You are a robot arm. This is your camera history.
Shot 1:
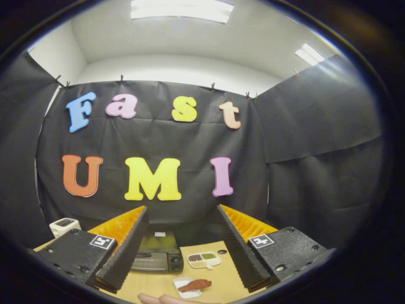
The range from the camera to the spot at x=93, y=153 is 25.4 in.
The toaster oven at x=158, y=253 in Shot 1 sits 13.0 in from the camera.
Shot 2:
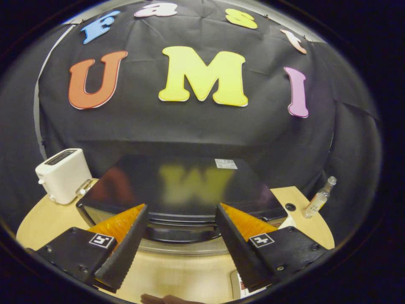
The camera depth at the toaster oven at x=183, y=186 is 8.5 in.
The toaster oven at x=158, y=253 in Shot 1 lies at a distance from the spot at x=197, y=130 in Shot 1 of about 33.9 in.
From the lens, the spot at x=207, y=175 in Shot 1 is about 33.9 in away.
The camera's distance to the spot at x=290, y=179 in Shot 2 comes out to 26.3 in.
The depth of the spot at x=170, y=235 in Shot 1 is 20.2 in.
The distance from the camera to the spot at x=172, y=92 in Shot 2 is 17.6 in.
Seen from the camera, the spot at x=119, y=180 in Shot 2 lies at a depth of 8.0 in.
